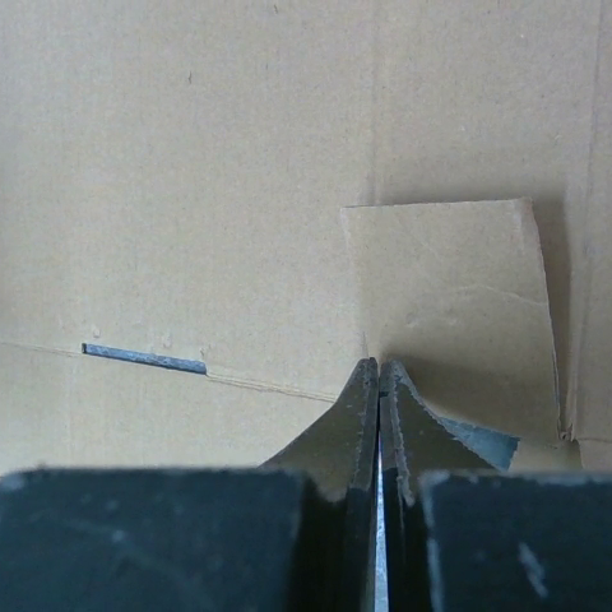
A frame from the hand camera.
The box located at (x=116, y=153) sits 196 millimeters from the camera.
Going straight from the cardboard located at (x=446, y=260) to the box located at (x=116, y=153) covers 130 millimeters.
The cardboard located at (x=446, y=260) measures 53 millimeters across.
